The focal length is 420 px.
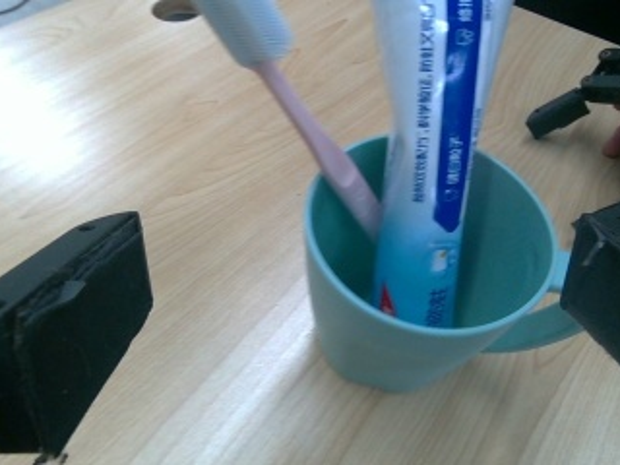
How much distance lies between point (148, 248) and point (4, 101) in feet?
0.617

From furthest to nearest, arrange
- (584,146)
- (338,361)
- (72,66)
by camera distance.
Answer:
(72,66)
(584,146)
(338,361)

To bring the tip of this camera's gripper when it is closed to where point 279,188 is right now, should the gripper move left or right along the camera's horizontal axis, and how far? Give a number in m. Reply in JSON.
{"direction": "left", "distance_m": 0.035}

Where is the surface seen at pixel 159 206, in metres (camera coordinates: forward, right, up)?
(0.273, -0.095, 0.017)

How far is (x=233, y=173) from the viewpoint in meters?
0.290

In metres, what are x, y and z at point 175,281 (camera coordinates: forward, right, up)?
(0.242, -0.076, -0.028)

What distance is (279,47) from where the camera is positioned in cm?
11.3

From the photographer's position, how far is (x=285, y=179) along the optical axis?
28.8 centimetres

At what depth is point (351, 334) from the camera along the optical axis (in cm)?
15.2

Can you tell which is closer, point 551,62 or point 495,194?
point 495,194

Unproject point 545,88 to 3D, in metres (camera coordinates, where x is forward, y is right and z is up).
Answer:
(0.356, 0.206, 0.126)

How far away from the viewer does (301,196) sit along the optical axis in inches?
11.01

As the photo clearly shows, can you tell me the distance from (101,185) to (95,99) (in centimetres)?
9.1

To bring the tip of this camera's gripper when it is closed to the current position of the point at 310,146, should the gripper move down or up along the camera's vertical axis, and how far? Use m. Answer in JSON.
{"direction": "up", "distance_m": 0.032}

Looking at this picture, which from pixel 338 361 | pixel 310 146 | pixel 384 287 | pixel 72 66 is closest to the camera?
pixel 310 146

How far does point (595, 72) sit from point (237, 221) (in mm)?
277

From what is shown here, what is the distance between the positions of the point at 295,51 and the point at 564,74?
245 millimetres

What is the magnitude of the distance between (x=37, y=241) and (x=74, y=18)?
25.3cm

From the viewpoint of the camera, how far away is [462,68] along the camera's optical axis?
12.4 centimetres

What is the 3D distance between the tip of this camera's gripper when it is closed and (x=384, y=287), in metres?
0.061

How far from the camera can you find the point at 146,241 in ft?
0.845

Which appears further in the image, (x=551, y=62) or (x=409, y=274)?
(x=551, y=62)

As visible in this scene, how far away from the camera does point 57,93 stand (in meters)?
0.335

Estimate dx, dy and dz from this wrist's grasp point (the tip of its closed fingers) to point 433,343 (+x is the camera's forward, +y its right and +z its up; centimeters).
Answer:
(1.9, 2.4, -3.3)

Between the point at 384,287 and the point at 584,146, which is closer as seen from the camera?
the point at 384,287

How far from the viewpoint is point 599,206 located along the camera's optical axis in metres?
0.281

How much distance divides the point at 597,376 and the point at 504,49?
0.308 meters
